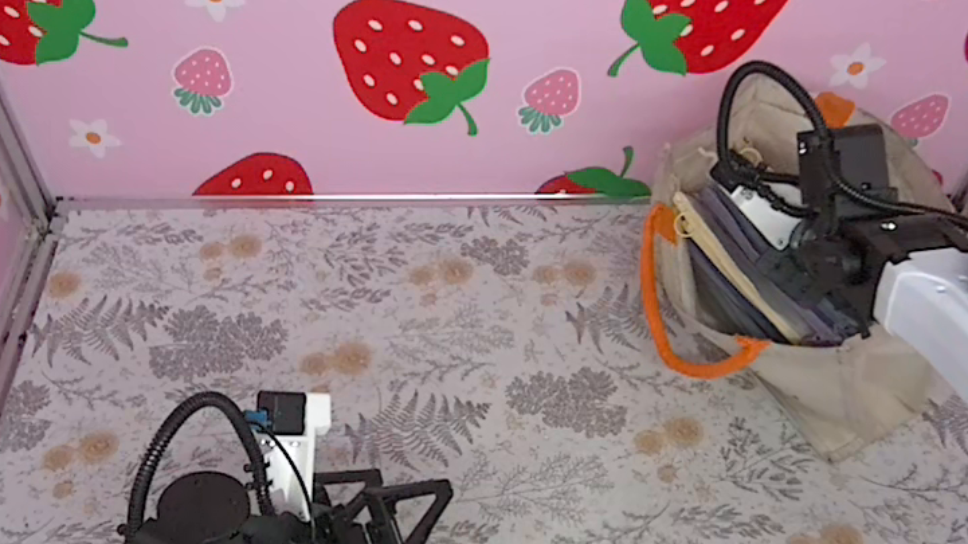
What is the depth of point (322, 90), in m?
1.152
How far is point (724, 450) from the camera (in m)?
1.014
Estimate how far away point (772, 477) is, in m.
0.998
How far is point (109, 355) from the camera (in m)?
1.094
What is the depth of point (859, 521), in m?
0.966
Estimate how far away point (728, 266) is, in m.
0.967
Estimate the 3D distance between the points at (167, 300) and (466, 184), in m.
0.394
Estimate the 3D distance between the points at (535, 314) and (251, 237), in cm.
36.4
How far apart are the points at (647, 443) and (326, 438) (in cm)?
33.6
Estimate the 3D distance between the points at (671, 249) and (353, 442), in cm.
38.1
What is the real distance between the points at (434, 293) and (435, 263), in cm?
4.9
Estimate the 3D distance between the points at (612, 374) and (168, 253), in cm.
55.3
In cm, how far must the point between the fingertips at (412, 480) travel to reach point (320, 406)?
10.9
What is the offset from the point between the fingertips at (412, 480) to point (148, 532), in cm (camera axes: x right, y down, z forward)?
-15.3, -0.1, -17.8
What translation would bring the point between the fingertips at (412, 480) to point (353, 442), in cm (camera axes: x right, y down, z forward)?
-7.3, 0.7, 25.1
